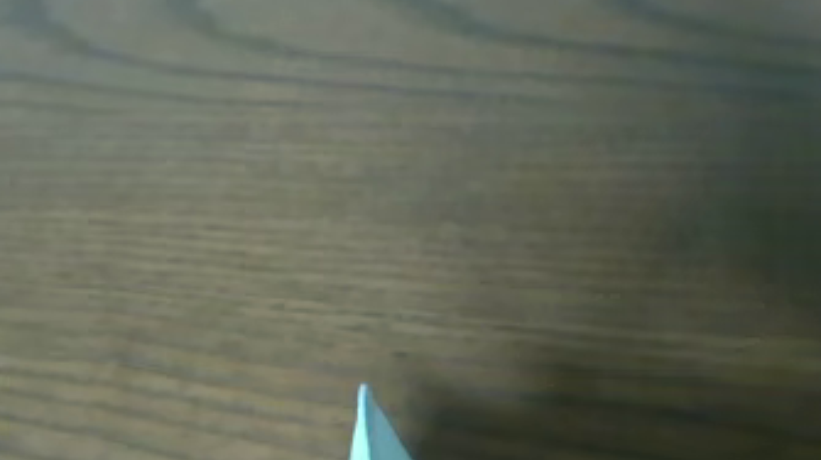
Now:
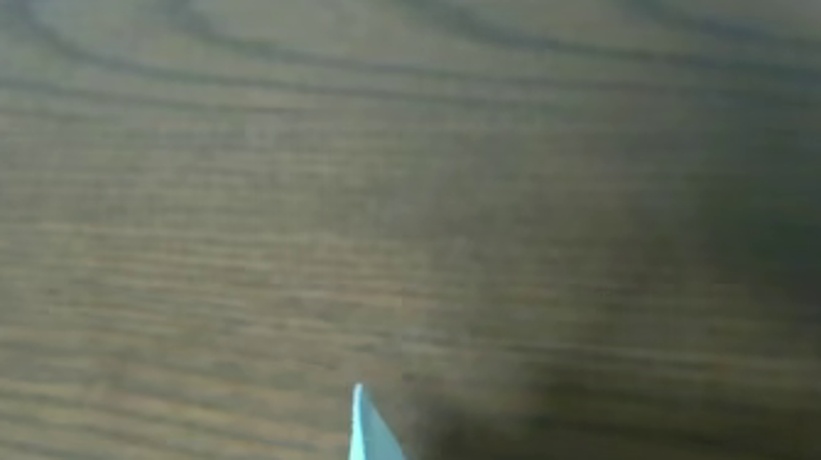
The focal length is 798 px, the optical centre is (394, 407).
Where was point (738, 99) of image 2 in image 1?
[716, 92]
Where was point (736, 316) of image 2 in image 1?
[711, 298]
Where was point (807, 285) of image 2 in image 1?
[778, 268]
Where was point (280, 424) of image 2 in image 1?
[280, 400]
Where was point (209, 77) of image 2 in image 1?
[213, 71]
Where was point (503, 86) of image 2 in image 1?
[493, 80]
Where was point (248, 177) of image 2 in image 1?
[250, 166]
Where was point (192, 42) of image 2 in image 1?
[197, 38]
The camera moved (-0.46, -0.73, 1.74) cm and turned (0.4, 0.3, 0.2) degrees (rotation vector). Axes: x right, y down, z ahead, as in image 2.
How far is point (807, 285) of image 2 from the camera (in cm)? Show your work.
In image 1: (778, 268)
Lens distortion: small
Corrected for the turn = (778, 268) rotated by (-0.4, -0.3, -0.2) degrees = (772, 273)
Parallax in x = 772 - 807 = -35 px
Pixels from centre = 772 - 394 = 378 px
Depth = (focal length * move right - pixels from centre * move ahead) / parallax = (798 * (-0.46) - 378 * 1.74) / (-35) = (-367.08 - 657.72) / (-35) = -1024.8 / (-35) = 29.3 cm
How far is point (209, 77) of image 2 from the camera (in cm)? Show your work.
In image 1: (213, 71)
Lens distortion: small
Corrected for the turn = (213, 71) rotated by (-0.4, -0.3, -0.2) degrees = (208, 78)
Parallax in x = 208 - 209 = -1 px, too small to triangulate
Depth ≈ 35.2 cm
